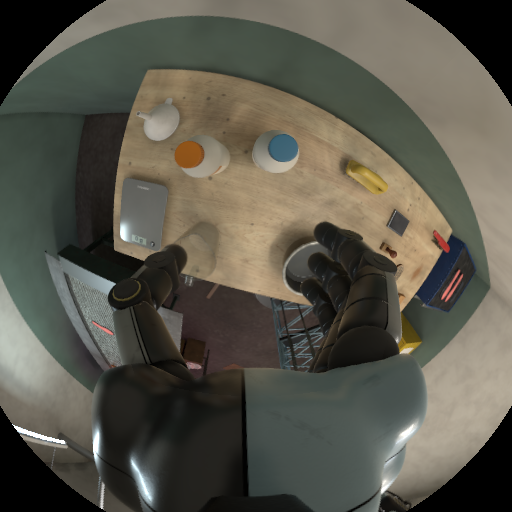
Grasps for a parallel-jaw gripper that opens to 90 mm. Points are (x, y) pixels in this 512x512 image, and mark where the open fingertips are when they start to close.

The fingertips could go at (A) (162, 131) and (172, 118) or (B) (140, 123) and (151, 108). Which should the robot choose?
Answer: B

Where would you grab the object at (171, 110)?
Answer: [[139, 132], [157, 101]]

